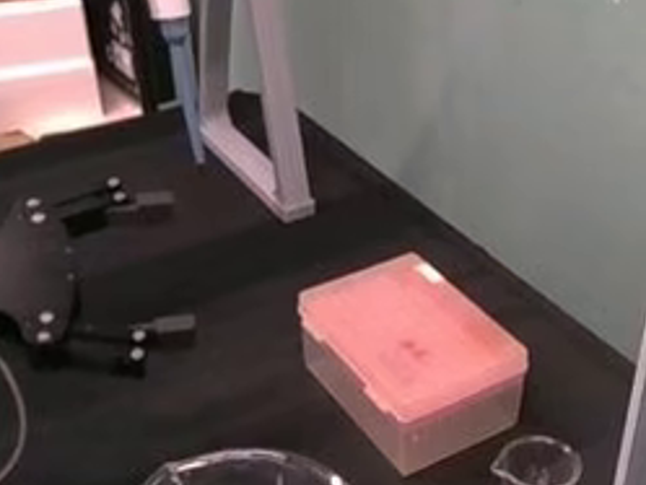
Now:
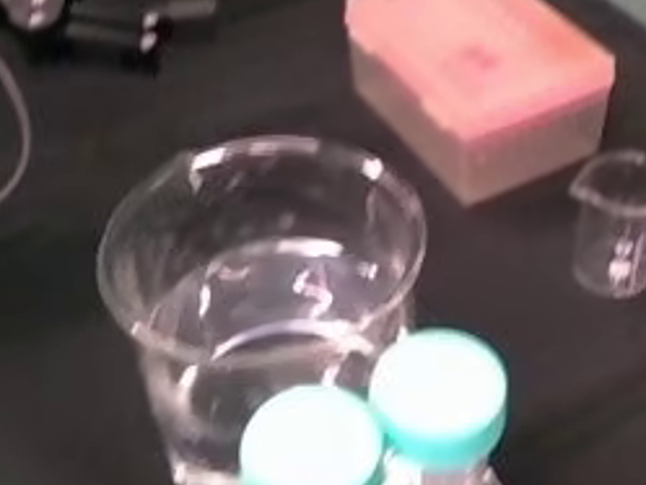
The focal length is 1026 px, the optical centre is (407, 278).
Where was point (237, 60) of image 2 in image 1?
[202, 339]
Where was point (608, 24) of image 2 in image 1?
[523, 305]
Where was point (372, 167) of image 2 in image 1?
[330, 479]
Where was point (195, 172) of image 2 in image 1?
[179, 475]
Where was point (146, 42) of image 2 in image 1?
[136, 354]
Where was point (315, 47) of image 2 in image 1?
[270, 329]
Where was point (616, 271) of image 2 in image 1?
out of view
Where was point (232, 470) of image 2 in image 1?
out of view
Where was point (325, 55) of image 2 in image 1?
[280, 334]
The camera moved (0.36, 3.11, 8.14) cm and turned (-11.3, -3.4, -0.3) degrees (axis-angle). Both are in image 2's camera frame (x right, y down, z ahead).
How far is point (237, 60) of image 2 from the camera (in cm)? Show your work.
Same point in image 1: (202, 339)
Lens distortion: small
With the camera's turn undone = (202, 339) rotated by (11.3, 3.4, 0.3) degrees = (264, 135)
Disparity in y = 135 − 60 = 75 px
Pixels from centre = 135 − 278 = -143 px
Depth = (focal length × move down − pixels from centre × move ahead) ÷ disparity = (1026 × 3.11 − (-143) × 8.14) ÷ 75 = (3190.86 − (-1164.02)) ÷ 75 = 4354.88 ÷ 75 = 58.1 cm
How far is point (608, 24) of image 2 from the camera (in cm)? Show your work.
Same point in image 1: (523, 305)
Lens distortion: small
With the camera's turn undone = (523, 305) rotated by (11.3, 3.4, 0.3) degrees = (588, 101)
Disparity in y = 101 − 24 = 77 px
Pixels from centre = 101 − 278 = -177 px
Depth = (focal length × move down − pixels from centre × move ahead) ÷ disparity = (1026 × 3.11 − (-177) × 8.14) ÷ 77 = (3190.86 − (-1440.78)) ÷ 77 = 4631.64 ÷ 77 = 60.2 cm
